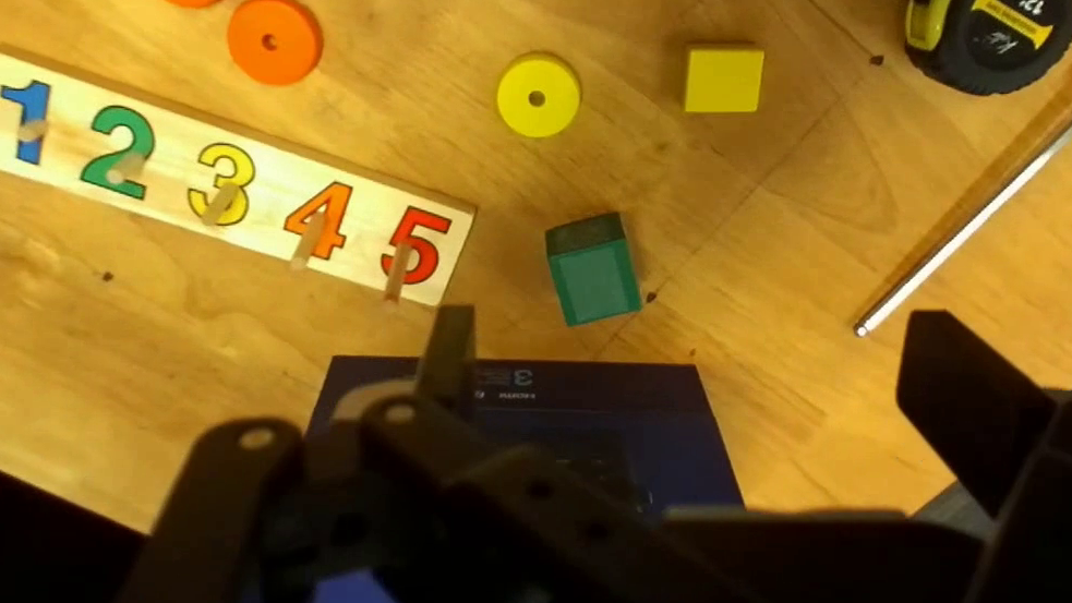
1. 6 cm of clearance, enough for the yellow disc at pixel column 540, row 121? (yes/no)
Yes
2. Give the 3D distance separating the numbered board at pixel column 170, row 168 and the tape measure at pixel column 1003, row 8. In cm, please. Leave out the unit.
35.4
3. In the real world, how wide is the yellow square at pixel column 724, row 81? In cm, please. Leave out the unit.
3.3
4. Quick check: width of the green block at pixel column 597, row 281? In cm, please. Leave out the unit.
3.8
5. Report the point-to-point distance between the yellow disc at pixel column 540, row 121 and the yellow square at pixel column 724, row 81. In cm, please. Leave out the unit.
8.1
